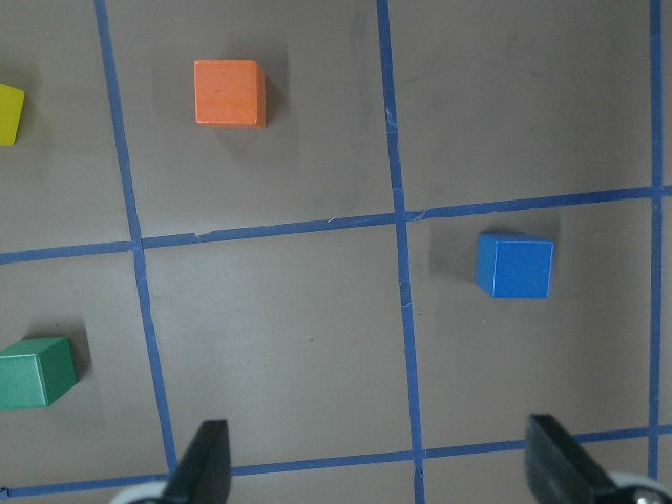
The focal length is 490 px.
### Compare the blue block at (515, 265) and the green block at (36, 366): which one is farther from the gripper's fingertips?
The green block

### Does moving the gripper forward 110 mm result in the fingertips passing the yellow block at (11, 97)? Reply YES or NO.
NO

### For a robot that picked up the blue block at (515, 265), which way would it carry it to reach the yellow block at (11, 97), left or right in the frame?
Left

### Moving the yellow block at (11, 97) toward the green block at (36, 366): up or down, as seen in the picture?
Down

